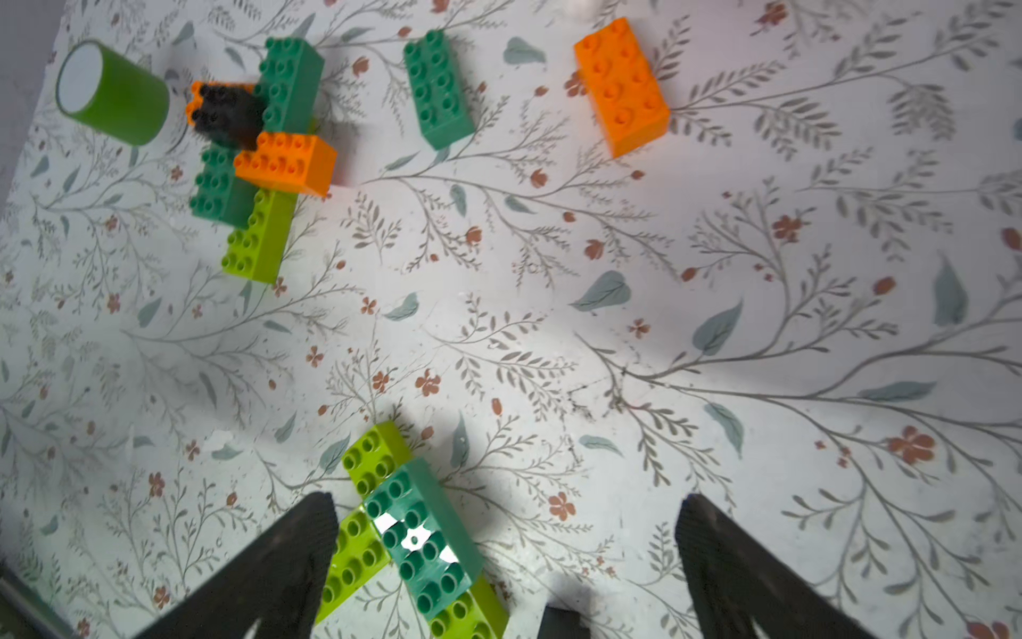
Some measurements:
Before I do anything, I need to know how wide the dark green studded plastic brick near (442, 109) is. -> 1.3in
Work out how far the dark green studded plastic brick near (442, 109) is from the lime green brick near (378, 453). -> 8.0in
